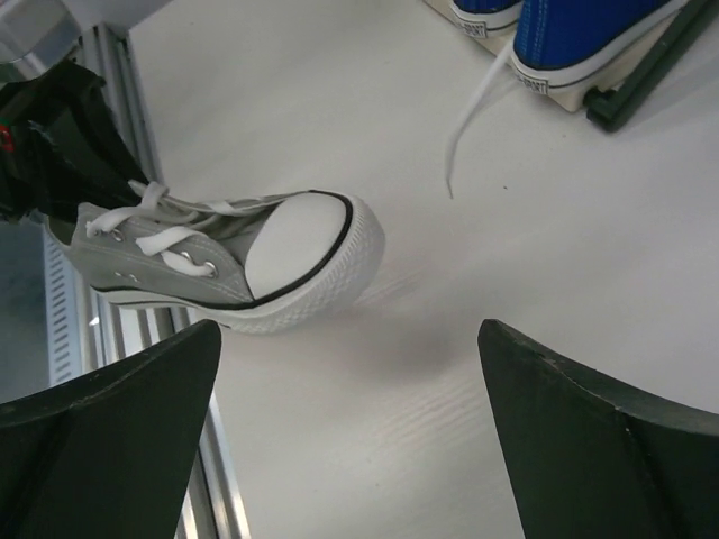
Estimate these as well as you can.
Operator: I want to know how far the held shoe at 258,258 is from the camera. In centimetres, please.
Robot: 21.2 centimetres
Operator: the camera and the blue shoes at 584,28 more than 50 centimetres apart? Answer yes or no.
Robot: No
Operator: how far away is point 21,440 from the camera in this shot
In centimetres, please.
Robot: 6.1 centimetres
